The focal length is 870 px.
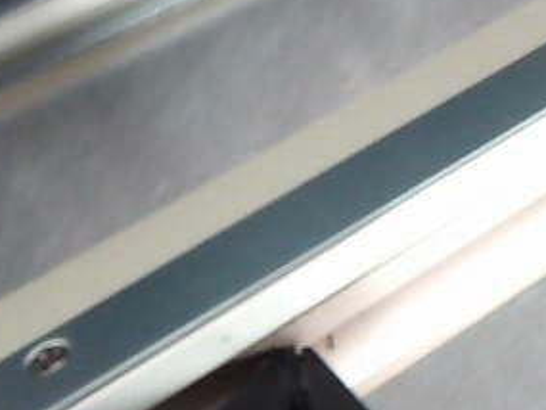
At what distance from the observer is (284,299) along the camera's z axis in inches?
4.97

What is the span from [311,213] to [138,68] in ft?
0.476

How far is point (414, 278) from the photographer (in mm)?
159

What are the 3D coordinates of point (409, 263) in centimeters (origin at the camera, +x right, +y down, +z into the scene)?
(2.4, 1.0, 15.5)

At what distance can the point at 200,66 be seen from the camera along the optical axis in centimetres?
26.0

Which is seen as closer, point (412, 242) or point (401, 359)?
point (412, 242)

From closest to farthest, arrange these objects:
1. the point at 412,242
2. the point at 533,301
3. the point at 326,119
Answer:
the point at 412,242
the point at 326,119
the point at 533,301

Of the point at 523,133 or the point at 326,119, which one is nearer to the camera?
the point at 523,133

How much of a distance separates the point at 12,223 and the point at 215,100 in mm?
65

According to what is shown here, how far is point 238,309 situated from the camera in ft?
0.404

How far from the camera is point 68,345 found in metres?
0.127

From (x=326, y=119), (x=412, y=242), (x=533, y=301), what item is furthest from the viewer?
(x=533, y=301)

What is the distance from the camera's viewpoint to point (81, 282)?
14.3cm

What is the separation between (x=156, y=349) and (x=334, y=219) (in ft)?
0.106

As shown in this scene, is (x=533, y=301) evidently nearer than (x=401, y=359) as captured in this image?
No

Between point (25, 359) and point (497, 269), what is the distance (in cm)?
9.1

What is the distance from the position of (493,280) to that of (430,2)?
0.339ft

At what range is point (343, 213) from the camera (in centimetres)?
13.0

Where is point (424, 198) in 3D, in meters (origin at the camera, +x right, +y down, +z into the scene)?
(0.023, -0.001, 0.130)

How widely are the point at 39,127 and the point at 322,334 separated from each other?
139mm

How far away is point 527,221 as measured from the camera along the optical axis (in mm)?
167

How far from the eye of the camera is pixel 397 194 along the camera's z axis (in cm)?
12.9

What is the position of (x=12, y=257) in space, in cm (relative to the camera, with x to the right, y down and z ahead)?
(-6.7, 1.4, 22.5)
